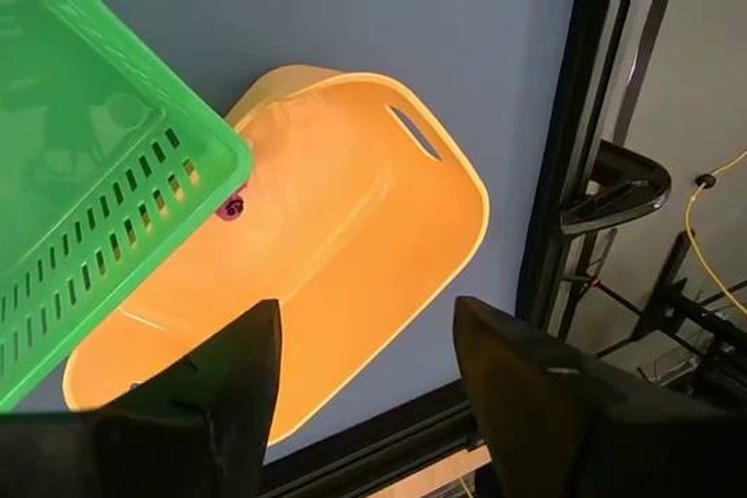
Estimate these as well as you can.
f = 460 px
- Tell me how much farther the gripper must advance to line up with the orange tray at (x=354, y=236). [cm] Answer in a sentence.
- The remaining forward travel before the fingers are even with the orange tray at (x=354, y=236) is 11.5 cm.
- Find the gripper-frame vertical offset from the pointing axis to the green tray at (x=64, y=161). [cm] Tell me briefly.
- You'd move 2.8 cm up.
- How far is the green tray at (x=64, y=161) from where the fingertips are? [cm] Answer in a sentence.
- The green tray at (x=64, y=161) lies roughly 12.5 cm from the fingertips.
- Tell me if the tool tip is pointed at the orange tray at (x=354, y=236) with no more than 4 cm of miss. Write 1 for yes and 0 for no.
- 1
